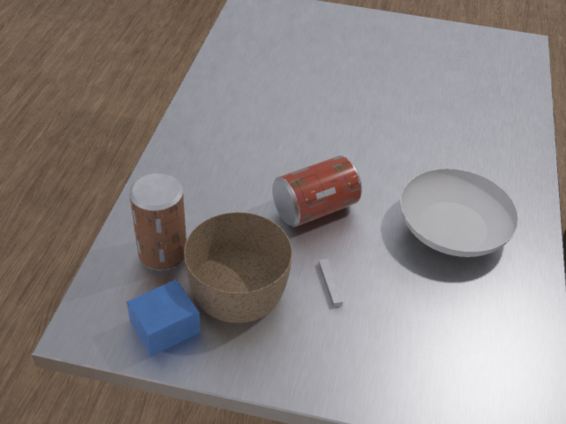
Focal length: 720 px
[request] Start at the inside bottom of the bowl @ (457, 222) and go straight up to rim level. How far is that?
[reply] about 3.7 cm
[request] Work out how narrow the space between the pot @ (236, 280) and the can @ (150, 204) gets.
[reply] about 1.7 cm
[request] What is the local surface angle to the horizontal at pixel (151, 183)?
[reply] about 0°
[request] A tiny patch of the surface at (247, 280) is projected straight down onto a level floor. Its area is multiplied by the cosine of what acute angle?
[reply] about 0°
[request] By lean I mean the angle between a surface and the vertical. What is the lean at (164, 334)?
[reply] about 0°
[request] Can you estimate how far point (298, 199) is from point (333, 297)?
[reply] about 14.3 cm
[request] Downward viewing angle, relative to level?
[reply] about 46°
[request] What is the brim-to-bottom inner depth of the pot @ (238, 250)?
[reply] about 6.6 cm
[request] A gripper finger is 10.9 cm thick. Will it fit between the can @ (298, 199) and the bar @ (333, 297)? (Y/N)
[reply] N
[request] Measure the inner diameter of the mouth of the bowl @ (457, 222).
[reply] about 16.2 cm
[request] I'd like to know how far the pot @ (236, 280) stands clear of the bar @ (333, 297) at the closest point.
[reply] about 5.3 cm
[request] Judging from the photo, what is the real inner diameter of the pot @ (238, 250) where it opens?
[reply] about 13.2 cm
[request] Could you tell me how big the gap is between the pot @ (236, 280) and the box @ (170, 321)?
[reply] about 1.1 cm
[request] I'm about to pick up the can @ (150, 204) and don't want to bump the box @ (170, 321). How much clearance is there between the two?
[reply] about 5.1 cm
